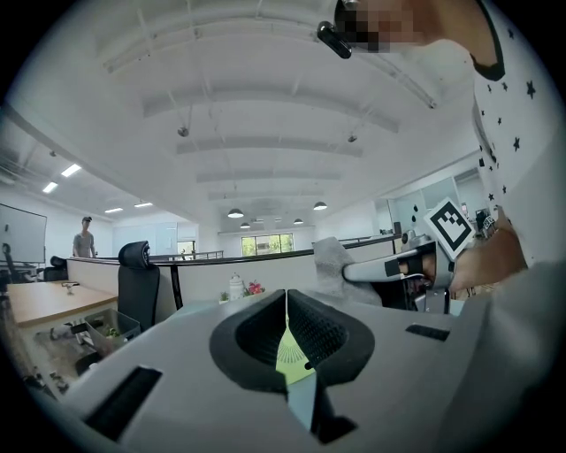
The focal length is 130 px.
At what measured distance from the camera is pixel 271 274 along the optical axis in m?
0.829

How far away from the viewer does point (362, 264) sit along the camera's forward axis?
170mm

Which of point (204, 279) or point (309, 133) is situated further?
point (309, 133)

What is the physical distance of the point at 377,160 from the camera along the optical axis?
332.0 cm

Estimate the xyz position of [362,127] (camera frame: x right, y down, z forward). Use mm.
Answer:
(1939, -2373, 2553)

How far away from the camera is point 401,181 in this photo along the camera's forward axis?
278.1cm

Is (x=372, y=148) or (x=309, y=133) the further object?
(x=372, y=148)

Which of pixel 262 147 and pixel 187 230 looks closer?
pixel 262 147

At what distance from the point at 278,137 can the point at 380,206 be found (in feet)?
14.677

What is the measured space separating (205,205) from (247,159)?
261.0 cm

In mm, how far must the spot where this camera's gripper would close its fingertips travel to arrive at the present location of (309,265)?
830

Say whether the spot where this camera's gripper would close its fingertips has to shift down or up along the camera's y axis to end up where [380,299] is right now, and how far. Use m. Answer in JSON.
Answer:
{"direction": "down", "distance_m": 0.060}

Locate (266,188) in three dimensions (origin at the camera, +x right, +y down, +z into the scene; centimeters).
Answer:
(-66.1, -143.8, 524.5)

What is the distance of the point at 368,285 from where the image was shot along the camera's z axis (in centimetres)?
17.2

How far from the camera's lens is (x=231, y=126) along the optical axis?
247.9cm

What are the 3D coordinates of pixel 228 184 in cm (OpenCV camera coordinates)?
(-196.0, -144.3, 449.5)

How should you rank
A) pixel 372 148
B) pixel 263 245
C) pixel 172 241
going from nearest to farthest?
pixel 372 148
pixel 172 241
pixel 263 245

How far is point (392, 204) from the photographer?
4.260m

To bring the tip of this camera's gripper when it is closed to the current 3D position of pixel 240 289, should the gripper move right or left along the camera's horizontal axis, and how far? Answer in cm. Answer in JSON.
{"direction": "left", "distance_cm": 22.4}

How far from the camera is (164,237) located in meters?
3.910

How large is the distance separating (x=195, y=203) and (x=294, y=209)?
431.7 cm

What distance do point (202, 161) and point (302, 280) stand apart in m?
4.134

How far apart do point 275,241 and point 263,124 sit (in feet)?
15.385

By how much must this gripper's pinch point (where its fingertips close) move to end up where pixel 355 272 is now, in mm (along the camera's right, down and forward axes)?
(98, 18, 64)

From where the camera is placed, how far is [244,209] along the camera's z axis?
20.256ft

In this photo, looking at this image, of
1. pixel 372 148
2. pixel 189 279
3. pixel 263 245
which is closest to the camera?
pixel 189 279

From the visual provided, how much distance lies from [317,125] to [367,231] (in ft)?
11.929
